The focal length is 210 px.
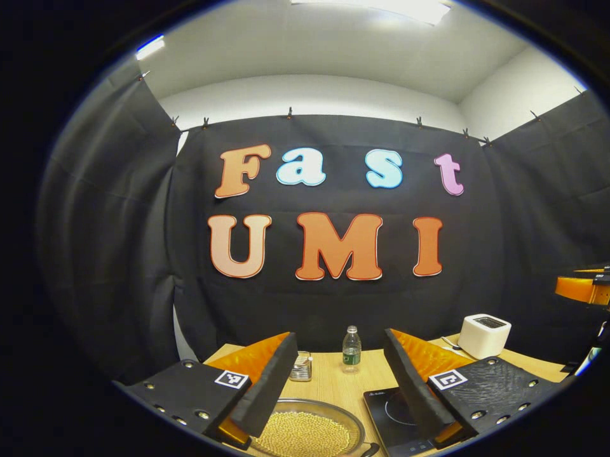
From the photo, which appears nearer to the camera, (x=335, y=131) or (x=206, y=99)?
(x=335, y=131)

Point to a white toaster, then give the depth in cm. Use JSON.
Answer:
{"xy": [483, 335], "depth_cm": 38.4}

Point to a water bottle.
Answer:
(350, 348)

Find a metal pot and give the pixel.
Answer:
(306, 433)

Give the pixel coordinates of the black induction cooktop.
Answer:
[396,414]

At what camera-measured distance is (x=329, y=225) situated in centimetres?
83.7

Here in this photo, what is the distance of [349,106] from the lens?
4.121ft

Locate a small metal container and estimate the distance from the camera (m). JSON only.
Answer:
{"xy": [301, 367], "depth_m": 0.502}

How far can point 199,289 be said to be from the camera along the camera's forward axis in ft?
3.00

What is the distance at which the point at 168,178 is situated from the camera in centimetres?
97.6

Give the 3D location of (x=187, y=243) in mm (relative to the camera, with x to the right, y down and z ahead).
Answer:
(-616, 83, 932)

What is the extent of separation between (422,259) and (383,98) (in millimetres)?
1455

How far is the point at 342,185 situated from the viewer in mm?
854

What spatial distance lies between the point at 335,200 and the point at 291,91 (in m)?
1.25

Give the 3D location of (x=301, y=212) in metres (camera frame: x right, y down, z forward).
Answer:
(-0.016, -0.075, 0.865)

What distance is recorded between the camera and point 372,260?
80.2 centimetres

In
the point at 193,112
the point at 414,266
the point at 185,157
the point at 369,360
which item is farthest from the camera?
the point at 193,112

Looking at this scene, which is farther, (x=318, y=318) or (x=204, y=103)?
(x=204, y=103)

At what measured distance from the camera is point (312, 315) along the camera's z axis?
0.82m

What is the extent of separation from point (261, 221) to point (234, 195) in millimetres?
209

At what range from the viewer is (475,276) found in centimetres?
72.5

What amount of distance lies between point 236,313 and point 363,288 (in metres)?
0.62
